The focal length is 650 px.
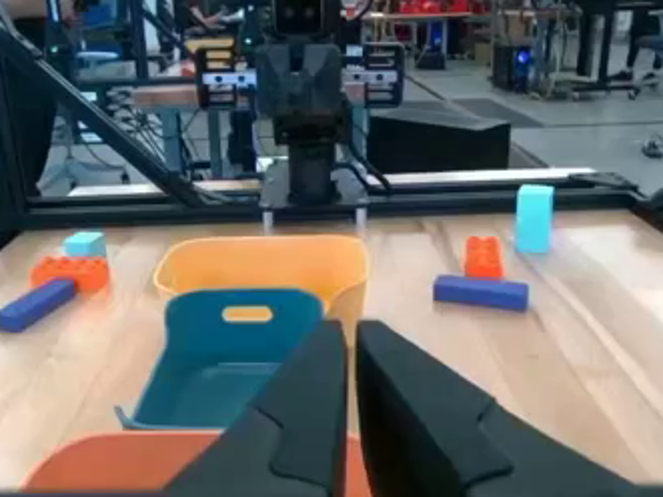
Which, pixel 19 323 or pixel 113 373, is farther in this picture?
pixel 19 323

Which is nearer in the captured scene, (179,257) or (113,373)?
(113,373)

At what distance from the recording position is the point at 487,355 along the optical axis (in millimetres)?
466

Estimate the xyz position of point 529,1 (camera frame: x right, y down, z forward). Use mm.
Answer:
(1547, -1944, 5110)

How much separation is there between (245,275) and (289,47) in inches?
8.38

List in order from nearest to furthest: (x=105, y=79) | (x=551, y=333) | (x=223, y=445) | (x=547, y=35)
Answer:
1. (x=223, y=445)
2. (x=551, y=333)
3. (x=105, y=79)
4. (x=547, y=35)

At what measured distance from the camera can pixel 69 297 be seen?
1.829 feet

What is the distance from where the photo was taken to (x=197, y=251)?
51.8cm

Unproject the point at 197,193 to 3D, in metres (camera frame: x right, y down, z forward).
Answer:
(-0.158, -0.065, 0.748)

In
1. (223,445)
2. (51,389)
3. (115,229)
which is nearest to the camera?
(223,445)

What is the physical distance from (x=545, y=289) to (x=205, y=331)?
30.2 cm

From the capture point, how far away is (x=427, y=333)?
49.5cm

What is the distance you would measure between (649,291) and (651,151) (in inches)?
155.40

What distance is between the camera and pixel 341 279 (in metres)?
0.523

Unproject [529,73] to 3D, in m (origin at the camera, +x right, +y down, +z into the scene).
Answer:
(1.607, -1.433, 5.332)

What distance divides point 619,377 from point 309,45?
14.61 inches

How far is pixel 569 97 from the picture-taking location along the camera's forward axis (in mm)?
5468

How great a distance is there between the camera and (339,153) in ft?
2.622

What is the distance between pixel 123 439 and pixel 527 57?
551.9 cm

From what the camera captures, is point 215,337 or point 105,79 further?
point 105,79

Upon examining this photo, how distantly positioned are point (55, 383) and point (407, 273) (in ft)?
1.048

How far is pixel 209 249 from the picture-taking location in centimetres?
52.0

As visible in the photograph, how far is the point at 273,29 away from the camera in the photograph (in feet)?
1.913
